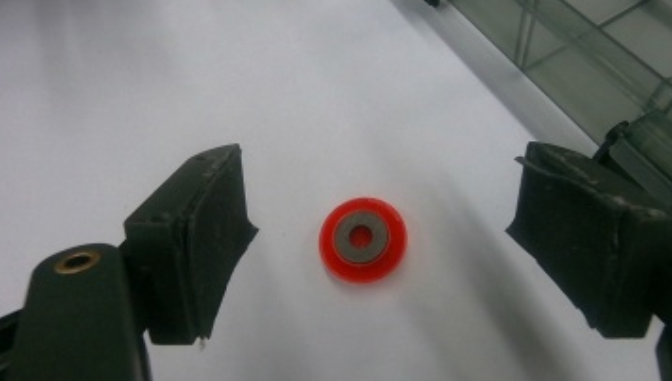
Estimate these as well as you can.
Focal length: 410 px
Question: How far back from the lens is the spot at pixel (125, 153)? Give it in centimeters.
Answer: 18.4 cm

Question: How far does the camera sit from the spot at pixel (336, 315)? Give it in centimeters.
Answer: 13.2 cm

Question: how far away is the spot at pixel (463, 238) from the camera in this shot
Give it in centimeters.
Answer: 13.1 cm

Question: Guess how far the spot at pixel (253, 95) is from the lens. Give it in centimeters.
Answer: 17.9 cm

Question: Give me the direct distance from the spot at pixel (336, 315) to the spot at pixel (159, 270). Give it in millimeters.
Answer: 73 mm

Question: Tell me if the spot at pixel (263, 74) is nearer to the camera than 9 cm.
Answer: no

